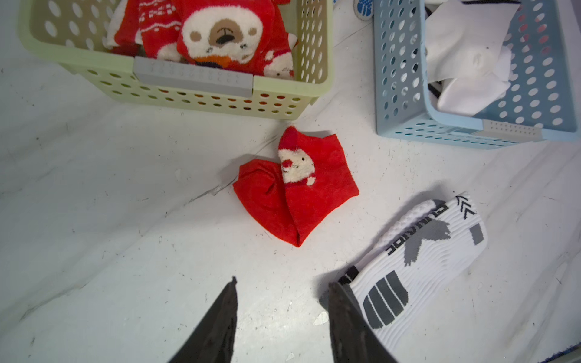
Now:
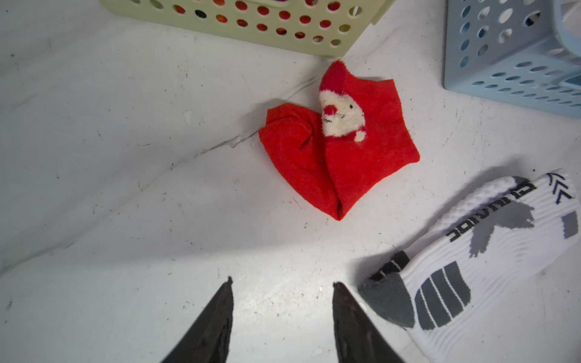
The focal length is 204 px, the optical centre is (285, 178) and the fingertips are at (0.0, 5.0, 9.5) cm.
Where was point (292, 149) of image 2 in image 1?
[259, 195]
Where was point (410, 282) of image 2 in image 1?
[358, 291]
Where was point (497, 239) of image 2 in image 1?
[424, 249]
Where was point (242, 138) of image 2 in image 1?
[221, 187]
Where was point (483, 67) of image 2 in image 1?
[397, 124]
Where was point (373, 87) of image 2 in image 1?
[320, 141]
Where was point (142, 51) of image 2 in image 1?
[140, 127]
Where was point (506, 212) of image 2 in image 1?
[429, 228]
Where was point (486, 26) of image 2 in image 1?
[396, 95]
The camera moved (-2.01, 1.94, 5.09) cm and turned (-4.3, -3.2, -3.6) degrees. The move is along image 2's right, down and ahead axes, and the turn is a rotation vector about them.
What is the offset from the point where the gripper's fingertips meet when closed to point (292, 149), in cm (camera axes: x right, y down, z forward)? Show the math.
Match in image 1: (259, 195)
Lens distortion: small, but non-square pixels can throw off triangulation
Depth: about 15.1 cm
Right of the camera = (x - centre x) * depth / focal length = (292 - 285) * 15.1 / 204 = 0.5 cm
Down from the camera = (y - centre y) * depth / focal length = (149 - 178) * 15.1 / 204 = -2.1 cm
Offset = (right, down, depth) - fingertips = (0.5, -2.1, 15.1) - (0.0, 5.0, 9.5) = (0.5, -7.1, 5.6) cm
Is that point where the fingertips would close? no
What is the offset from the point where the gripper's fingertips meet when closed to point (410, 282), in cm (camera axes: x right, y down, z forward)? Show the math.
Match in image 1: (358, 291)
Lens distortion: small
Without the rotation = (358, 291) rotated by (4.3, 3.2, 3.6) degrees = (361, 278)
Disparity in x = 361 - 410 = -49 px
Pixels from centre = 361 - 285 = 76 px
Depth = (focal length * move right - pixels from centre * move ahead) / disparity = (204 * (-2.01) - 76 * 5.09) / (-49) = (-410.04 - 386.84) / (-49) = -796.88 / (-49) = 16.3 cm
Right of the camera: about 10.0 cm
Down from the camera: about 7.8 cm
Offset = (right, down, depth) - fingertips = (10.0, 7.8, 16.3) - (0.0, 5.0, 9.5) = (10.0, 2.8, 6.8) cm
Is that point where the fingertips would close? no
